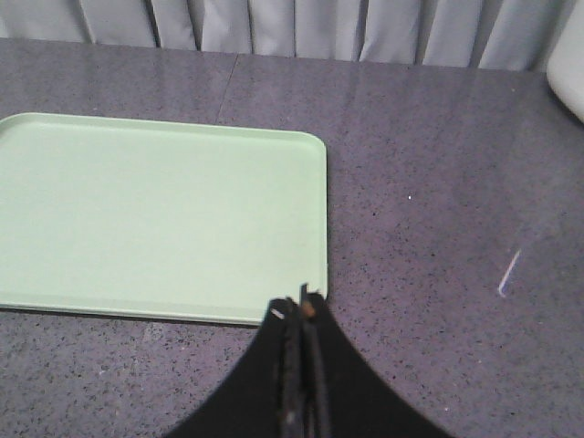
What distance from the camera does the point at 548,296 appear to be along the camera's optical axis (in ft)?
1.25

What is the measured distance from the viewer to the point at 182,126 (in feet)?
1.74

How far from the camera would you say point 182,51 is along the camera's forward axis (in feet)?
2.34

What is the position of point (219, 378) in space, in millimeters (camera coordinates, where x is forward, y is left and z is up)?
(316, 49, -119)

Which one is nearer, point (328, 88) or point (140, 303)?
point (140, 303)

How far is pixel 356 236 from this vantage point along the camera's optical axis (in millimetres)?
422

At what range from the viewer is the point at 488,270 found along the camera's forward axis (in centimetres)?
39.9

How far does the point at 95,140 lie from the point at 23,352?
264 mm

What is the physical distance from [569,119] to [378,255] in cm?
38.5

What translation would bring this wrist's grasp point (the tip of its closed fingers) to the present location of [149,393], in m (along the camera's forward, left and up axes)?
(0.190, 0.098, -0.093)

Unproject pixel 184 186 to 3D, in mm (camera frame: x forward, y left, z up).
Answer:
(456, 106, 22)

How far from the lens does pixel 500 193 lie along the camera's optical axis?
0.48 meters

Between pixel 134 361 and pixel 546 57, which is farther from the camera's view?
pixel 546 57

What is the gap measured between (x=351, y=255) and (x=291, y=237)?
0.06 meters

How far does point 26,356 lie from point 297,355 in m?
0.31

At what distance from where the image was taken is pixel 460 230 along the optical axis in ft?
1.43

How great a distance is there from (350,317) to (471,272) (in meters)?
0.12

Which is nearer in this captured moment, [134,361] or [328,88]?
[134,361]

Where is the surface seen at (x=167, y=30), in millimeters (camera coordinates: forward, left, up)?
(702, 189, 275)

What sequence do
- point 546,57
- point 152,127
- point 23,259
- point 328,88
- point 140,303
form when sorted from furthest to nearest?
point 546,57, point 328,88, point 152,127, point 23,259, point 140,303

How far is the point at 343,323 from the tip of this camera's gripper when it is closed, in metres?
0.25

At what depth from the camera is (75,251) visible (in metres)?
0.39

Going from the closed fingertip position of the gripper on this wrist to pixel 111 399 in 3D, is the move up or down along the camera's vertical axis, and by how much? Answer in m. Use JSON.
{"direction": "down", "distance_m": 0.095}

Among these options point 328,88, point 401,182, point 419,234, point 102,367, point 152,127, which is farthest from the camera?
point 328,88

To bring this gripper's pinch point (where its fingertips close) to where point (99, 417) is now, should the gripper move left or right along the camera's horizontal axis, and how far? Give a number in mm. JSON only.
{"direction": "left", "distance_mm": 126}

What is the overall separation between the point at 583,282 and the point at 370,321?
0.20 m

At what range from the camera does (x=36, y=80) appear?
62.0 cm
